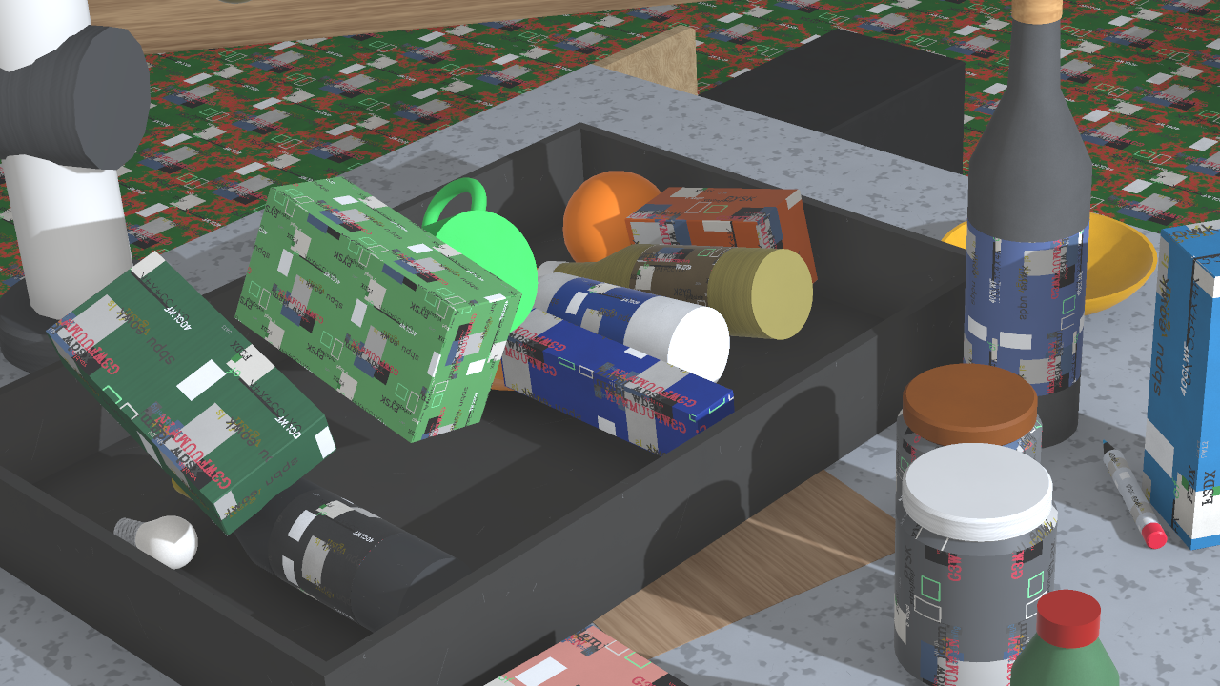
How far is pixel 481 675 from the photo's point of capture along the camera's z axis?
123.3 centimetres

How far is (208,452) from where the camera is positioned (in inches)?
51.04

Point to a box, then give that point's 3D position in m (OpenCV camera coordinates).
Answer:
(610, 384), at (0.000, 0.026, 1.411)

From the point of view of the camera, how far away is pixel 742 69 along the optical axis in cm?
437.9

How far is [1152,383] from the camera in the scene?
4.396ft

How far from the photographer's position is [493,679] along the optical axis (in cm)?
124.2

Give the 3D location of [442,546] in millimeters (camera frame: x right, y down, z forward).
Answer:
(-103, 126, 1367)

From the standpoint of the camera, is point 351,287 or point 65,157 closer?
point 351,287

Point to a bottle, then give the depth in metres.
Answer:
(1030, 228), 1.359 metres

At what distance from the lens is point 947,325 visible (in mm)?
1486

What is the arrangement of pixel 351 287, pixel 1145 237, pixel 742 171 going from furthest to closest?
pixel 742 171
pixel 1145 237
pixel 351 287

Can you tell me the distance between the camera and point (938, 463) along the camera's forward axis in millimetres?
1208

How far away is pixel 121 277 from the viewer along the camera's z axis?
4.499 ft

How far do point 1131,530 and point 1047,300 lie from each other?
152 mm

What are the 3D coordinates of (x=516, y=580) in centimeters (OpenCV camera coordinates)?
(-5.2, 13.2, 123.0)

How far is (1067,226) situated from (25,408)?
676mm

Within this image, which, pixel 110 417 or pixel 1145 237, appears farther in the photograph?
pixel 1145 237

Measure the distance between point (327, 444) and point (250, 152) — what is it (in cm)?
289.3

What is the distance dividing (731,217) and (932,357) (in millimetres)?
175
